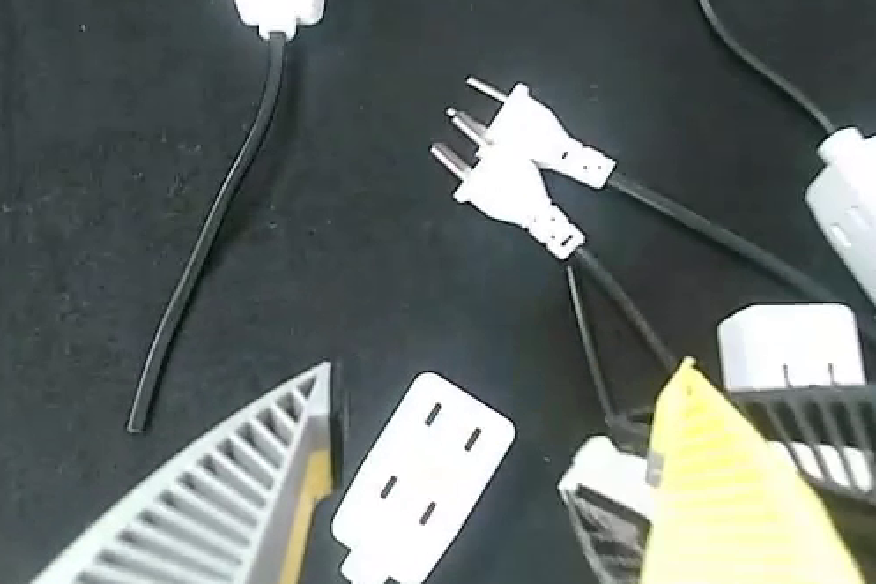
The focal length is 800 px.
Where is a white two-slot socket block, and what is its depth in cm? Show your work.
Position in the image: (429, 466)
Opposite edges: (366, 460), (465, 521)
Size in pixels = √((465 - 366)² + (521 - 460)²) = 116 px
Real size ≈ 3.1 cm
Depth = focal length · real size / size in pixels = 800 · 3.1 / 116 = 21.4 cm
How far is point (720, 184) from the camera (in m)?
0.245
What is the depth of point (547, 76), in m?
0.258
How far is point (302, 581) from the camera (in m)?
0.216
